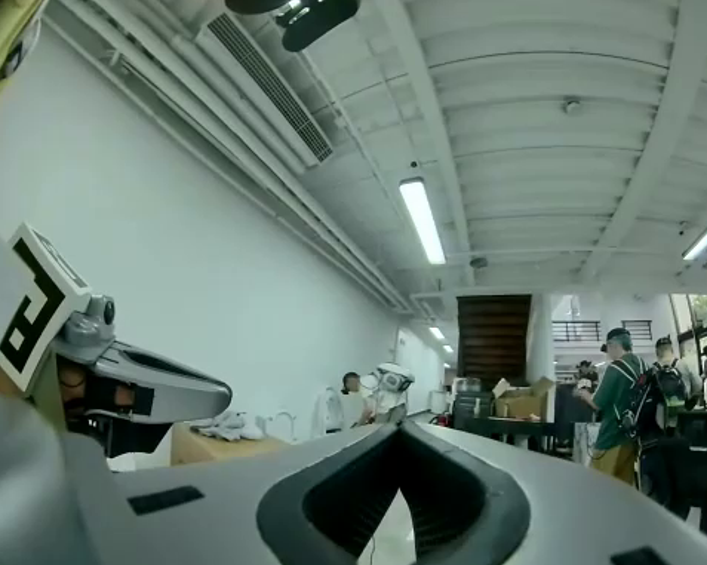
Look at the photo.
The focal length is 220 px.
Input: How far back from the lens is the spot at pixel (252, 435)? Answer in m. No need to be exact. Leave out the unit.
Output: 1.3
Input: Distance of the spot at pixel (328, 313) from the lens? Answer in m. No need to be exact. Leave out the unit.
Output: 2.7
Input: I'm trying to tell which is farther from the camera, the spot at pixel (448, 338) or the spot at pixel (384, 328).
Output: spot at pixel (448, 338)
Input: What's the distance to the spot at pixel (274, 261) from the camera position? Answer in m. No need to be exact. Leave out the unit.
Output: 2.2
